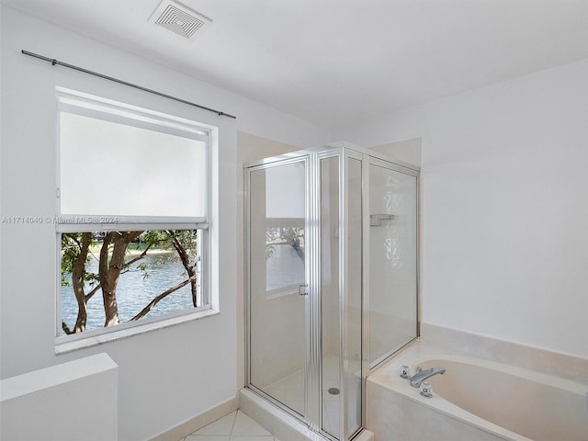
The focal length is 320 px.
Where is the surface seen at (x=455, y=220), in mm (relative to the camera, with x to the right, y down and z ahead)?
(1201, 3, 2381)

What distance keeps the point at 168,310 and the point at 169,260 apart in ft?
1.08

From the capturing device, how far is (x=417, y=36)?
5.49ft

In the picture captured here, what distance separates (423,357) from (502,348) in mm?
516

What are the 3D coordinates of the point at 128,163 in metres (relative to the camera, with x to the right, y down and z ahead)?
(-0.97, -0.34, 1.88)

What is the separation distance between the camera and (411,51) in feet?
5.98

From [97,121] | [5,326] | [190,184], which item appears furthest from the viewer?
[190,184]

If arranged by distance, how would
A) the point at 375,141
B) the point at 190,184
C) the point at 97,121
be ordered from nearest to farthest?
the point at 97,121, the point at 190,184, the point at 375,141

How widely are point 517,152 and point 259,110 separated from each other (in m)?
1.84

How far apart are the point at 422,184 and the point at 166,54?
6.57ft

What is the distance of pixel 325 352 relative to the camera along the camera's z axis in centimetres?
187

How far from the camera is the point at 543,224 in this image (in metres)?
2.01

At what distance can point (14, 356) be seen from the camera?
1434 millimetres

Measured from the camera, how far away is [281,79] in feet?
7.03

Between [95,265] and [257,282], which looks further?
[257,282]

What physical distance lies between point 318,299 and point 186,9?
1.62 meters

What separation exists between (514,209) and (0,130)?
286cm

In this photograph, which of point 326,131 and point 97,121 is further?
point 326,131

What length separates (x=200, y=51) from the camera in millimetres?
1798

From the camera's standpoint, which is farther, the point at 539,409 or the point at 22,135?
the point at 539,409

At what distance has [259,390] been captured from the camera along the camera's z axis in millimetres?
2293

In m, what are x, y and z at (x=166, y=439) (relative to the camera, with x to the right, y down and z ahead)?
(-0.77, 1.33, 1.94)

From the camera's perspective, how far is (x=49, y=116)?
1540 millimetres
